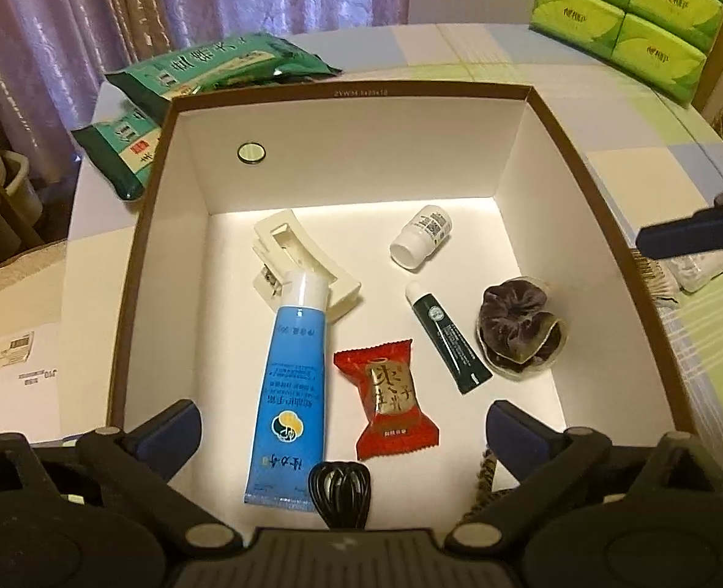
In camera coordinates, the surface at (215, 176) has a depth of 31 centimetres.
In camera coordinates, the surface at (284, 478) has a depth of 24 centimetres.
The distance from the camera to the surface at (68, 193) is 133 centimetres.
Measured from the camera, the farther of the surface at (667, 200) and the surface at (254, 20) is the surface at (254, 20).
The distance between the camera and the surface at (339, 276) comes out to 30 centimetres.
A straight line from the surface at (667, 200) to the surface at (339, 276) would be 37 centimetres long.
